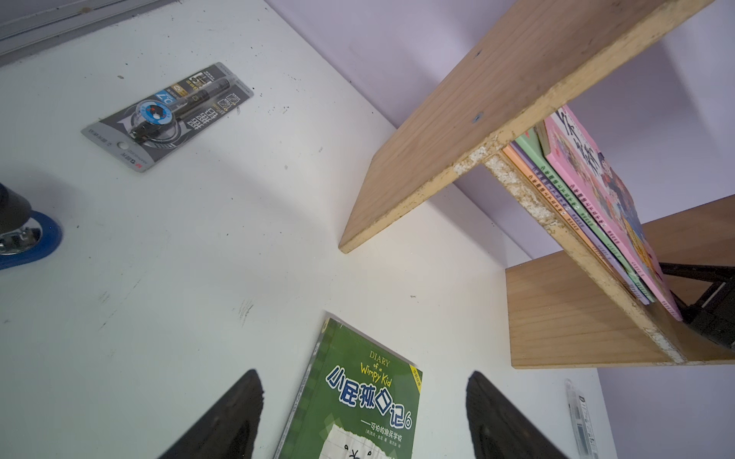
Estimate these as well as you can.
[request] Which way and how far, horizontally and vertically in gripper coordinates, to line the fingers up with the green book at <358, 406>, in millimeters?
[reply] Go 6 mm left and 188 mm down.
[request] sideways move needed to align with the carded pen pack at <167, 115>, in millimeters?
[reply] About 202 mm left.
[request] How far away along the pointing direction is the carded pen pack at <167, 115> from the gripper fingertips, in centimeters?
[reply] 22.5 cm forward.
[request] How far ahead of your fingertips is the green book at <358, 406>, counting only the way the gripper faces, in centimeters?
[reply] That'd be 10.5 cm.
